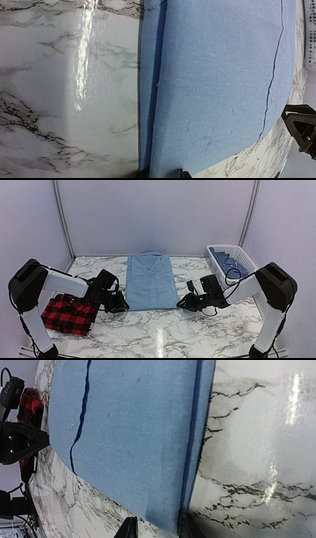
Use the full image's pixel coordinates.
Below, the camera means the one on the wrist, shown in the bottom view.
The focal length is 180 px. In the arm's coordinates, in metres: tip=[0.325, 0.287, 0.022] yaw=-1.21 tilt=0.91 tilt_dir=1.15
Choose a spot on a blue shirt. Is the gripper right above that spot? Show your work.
Blue shirt: at (138, 412)
Going straight down, the gripper lands at: (168, 519)
Offset right in the image ≈ -0.023 m
Offset up in the image ≈ 0.069 m
Image right, in the arm's axes = (cos(yaw), sin(yaw)) = (cos(-1.21), sin(-1.21)) = (0.353, -0.936)
Image up, in the arm's axes = (-sin(yaw), cos(yaw)) = (0.936, 0.353)
Move = offset right × image right + offset up × image up = -0.023 × (0.353, -0.936) + 0.069 × (0.936, 0.353) = (0.056, 0.046) m
Goal = tip + move = (0.325, 0.287) + (0.056, 0.046) = (0.381, 0.333) m
Length of the move = √(0.056² + 0.046²) = 0.072 m
Lined up (within 0.02 m)? 0.072 ≥ 0.02, so no
